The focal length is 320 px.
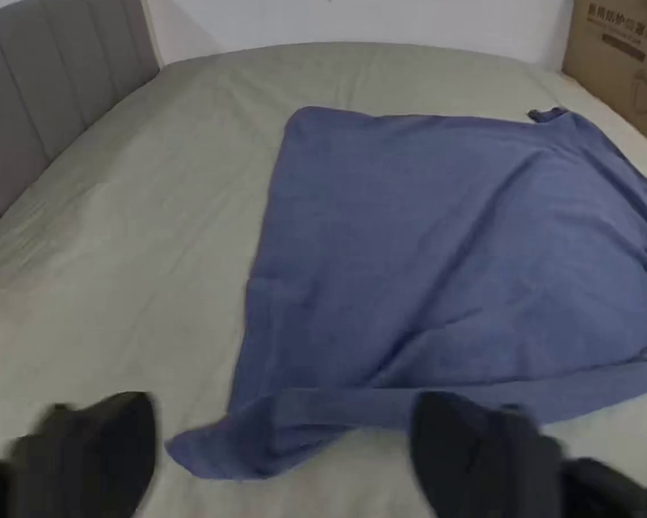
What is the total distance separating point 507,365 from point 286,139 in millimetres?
379

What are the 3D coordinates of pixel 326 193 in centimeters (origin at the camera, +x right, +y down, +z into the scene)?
(0.3, -7.1, 34.6)

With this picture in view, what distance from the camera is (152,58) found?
31.99 inches

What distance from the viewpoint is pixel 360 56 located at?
0.757 metres

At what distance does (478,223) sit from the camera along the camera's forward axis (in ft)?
1.036

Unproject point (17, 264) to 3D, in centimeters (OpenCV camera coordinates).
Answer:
(-38.3, 0.7, 28.2)

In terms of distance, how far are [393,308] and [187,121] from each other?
481 mm

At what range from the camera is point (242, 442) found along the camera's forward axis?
157 mm

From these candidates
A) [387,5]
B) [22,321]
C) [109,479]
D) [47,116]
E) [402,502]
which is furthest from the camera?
[387,5]

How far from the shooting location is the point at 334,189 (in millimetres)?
350

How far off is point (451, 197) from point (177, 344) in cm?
31.1

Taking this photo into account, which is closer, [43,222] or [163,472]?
[163,472]

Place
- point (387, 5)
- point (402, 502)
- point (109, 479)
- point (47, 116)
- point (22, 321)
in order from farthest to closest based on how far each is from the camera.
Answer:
point (387, 5) > point (47, 116) > point (22, 321) > point (402, 502) > point (109, 479)

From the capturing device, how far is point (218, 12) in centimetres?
81.7

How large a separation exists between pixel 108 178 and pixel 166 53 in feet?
2.696

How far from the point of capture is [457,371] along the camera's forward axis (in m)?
0.214

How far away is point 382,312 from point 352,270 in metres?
0.048

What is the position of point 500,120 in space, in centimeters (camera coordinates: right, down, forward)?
(32.0, -24.1, 49.0)

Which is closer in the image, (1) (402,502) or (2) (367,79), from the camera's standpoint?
(1) (402,502)

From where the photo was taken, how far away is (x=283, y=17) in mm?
850

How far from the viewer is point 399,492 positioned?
16.1 cm

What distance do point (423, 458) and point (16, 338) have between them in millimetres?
357

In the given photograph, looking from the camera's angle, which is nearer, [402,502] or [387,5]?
[402,502]
